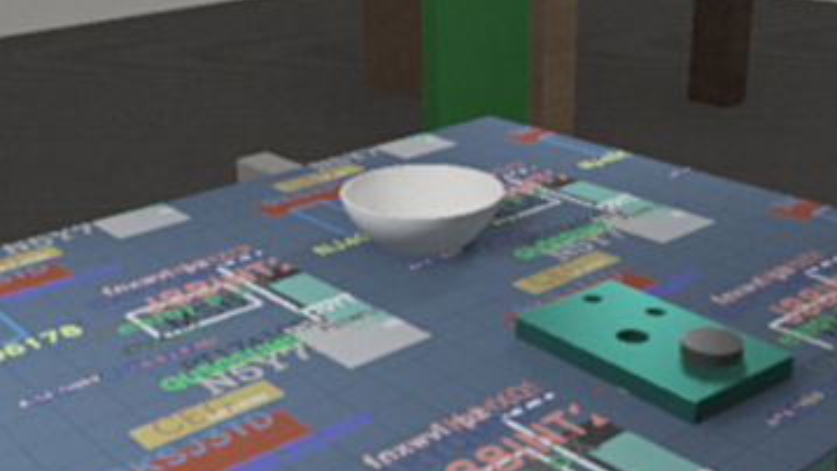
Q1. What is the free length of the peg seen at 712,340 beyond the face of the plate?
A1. 1 cm

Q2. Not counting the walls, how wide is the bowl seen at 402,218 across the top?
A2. 14 cm

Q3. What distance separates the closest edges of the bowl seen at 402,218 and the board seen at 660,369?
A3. 13 cm

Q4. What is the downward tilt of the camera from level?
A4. 21 deg

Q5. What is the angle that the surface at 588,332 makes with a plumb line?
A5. 90 deg

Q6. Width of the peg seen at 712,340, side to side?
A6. 4 cm

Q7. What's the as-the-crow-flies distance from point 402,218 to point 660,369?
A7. 27 cm

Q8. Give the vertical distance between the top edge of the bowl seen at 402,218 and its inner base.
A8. 4 cm

